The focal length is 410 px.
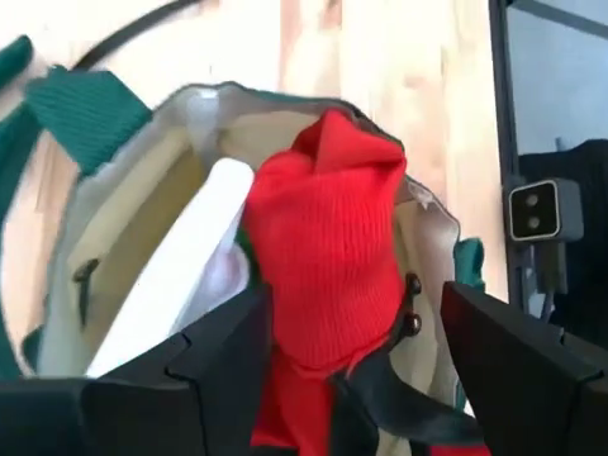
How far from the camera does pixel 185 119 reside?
0.453 feet

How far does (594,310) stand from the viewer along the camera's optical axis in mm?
684

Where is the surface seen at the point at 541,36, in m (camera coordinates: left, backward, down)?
(-0.924, -1.544, -0.747)

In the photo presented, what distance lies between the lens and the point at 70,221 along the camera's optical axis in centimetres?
12.7

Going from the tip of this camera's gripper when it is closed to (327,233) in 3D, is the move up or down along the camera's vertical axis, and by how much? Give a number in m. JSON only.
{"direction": "up", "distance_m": 0.019}

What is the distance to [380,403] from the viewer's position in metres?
0.132

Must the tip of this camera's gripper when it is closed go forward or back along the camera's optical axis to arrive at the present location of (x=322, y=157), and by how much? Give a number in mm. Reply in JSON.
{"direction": "forward", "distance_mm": 19}

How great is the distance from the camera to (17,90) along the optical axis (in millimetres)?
251

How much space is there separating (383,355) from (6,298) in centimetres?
21.4

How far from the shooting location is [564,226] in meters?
0.290

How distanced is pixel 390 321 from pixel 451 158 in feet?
0.803

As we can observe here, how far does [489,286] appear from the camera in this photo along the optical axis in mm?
325

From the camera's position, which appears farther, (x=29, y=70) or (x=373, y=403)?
(x=29, y=70)

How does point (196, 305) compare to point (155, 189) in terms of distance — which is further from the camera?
point (155, 189)

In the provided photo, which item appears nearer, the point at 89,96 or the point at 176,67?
the point at 89,96

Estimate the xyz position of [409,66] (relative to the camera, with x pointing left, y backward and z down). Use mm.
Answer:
(-89, -340, -136)

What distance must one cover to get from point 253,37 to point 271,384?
0.843 feet

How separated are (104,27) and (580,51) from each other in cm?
190.9

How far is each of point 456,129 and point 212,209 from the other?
285 millimetres

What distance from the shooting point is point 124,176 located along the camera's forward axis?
0.128 meters

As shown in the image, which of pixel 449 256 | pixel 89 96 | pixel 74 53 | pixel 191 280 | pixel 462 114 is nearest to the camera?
pixel 191 280

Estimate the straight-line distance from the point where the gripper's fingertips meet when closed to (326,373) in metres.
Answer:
0.029

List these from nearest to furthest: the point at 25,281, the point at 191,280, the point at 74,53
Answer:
the point at 191,280
the point at 25,281
the point at 74,53

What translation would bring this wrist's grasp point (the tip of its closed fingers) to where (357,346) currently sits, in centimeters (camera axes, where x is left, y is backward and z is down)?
(-0.1, -1.4, 1.5)

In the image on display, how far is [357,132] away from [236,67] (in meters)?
0.195

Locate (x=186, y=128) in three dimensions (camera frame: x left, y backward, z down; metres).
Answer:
(0.039, -0.138, -0.033)

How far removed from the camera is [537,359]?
65 millimetres
